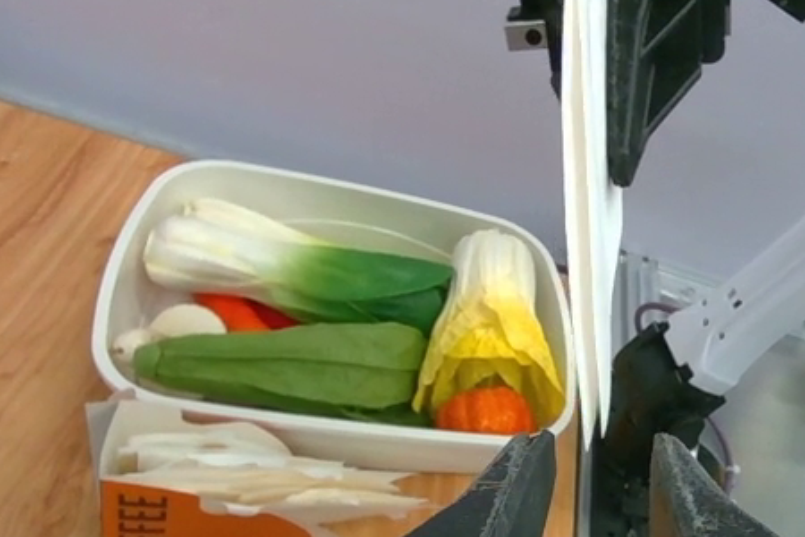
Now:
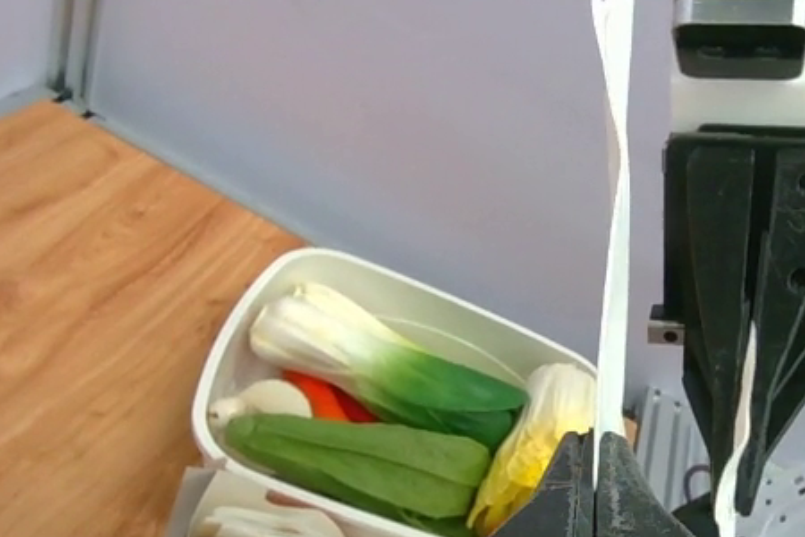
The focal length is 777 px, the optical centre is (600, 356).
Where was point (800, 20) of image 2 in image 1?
out of view
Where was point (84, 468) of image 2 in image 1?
[4, 430]
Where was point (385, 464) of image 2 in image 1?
[311, 364]
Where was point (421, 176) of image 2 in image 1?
[297, 64]
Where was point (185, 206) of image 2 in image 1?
[52, 147]
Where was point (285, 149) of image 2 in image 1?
[146, 65]
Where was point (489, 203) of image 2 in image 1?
[376, 78]
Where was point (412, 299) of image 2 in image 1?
[313, 195]
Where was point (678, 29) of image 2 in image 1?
out of view
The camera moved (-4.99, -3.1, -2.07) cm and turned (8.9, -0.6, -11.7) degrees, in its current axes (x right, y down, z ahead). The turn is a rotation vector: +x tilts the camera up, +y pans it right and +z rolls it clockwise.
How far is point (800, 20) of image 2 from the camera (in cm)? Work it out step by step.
Match in image 1: out of view, so can't triangulate
Estimated depth ≈ 23.4 cm
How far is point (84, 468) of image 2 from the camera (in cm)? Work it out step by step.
Match in image 1: (4, 430)
Lens distortion: too large to triangulate
Estimated depth ≈ 55.0 cm
